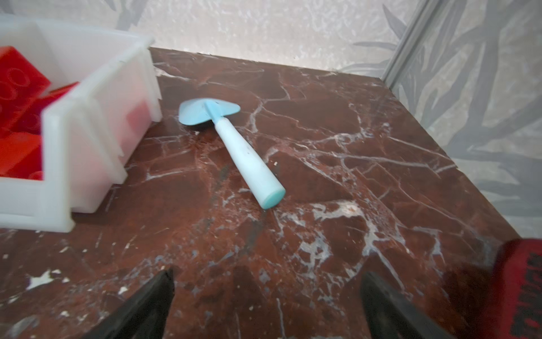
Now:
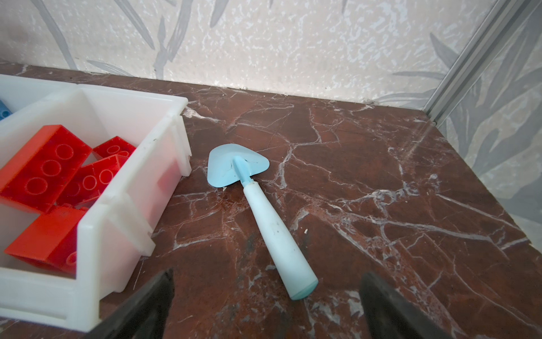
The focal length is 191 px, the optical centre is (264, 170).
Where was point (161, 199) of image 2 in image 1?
[131, 136]
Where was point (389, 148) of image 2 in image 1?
[350, 104]
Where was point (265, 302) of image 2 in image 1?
[239, 214]
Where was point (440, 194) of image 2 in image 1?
[391, 136]
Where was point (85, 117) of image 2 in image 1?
[40, 54]
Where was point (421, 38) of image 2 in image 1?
[375, 9]
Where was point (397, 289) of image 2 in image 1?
[353, 201]
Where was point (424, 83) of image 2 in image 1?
[379, 53]
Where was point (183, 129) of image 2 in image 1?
[152, 68]
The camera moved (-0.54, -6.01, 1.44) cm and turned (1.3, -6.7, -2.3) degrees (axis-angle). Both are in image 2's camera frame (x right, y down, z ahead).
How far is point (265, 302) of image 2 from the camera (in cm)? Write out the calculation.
Match in image 1: (239, 214)
Lens distortion: small, but non-square pixels can throw off triangulation
Depth by eye ≈ 15.5 cm
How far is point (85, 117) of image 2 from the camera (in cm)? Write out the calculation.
Match in image 1: (40, 54)
Lens distortion: small, but non-square pixels can throw off triangulation
Depth by eye ≈ 20.3 cm
